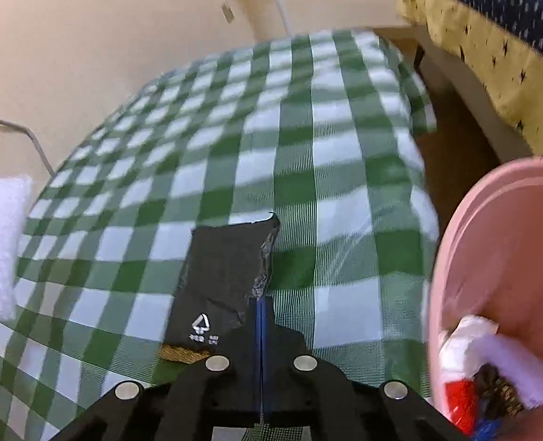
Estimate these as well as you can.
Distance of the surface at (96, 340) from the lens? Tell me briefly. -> The surface at (96, 340) sits about 15.4 cm away.
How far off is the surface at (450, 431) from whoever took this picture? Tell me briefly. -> 4.5 cm, roughly.
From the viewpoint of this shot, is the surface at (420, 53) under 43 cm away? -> No.
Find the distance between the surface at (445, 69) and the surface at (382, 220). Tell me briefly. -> I get 71.6 cm.
